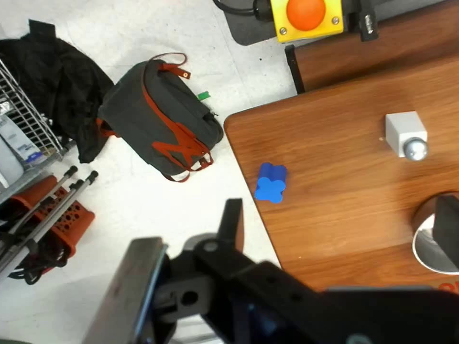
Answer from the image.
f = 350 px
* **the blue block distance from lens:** 455 mm.
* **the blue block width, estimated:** 35 mm.
